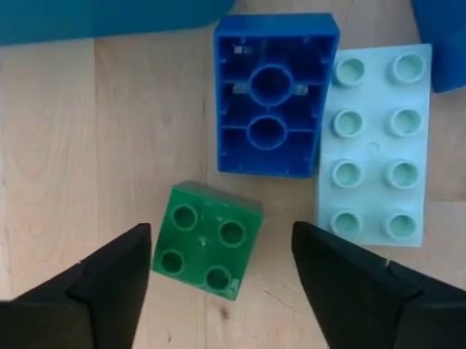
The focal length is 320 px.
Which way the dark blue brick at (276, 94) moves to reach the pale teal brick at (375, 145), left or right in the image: right.
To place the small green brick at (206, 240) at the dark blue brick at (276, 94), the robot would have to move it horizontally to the right in the image.
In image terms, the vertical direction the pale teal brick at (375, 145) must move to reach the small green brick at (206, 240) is down.
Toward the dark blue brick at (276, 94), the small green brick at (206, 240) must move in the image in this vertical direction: up.
